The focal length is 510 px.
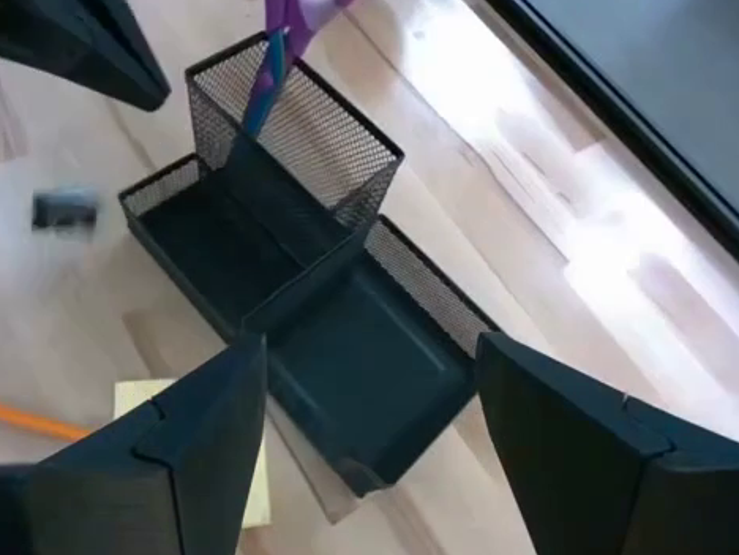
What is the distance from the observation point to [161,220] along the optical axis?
0.307 m

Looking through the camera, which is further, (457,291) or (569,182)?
(569,182)

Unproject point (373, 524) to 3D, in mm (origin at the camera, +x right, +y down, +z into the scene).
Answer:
(2, 127, 266)

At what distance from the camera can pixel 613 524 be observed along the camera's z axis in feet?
0.218

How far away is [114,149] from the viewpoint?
0.324 meters

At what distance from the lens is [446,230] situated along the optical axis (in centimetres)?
35.9

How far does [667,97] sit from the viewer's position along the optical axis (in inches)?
74.27

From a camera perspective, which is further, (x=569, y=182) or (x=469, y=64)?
(x=469, y=64)

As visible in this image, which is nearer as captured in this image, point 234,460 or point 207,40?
point 234,460

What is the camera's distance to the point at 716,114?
189.9 cm

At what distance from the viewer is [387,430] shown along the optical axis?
28.8 centimetres

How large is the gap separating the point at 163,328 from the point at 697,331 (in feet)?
1.163

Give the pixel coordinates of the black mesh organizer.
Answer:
[289, 261]

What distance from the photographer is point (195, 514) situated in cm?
6.4

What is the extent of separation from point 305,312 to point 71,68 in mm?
172

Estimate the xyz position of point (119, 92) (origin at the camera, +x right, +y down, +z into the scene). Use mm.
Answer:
(-104, -77, 205)

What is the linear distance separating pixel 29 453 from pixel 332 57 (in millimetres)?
338

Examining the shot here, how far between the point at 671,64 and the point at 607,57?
264mm
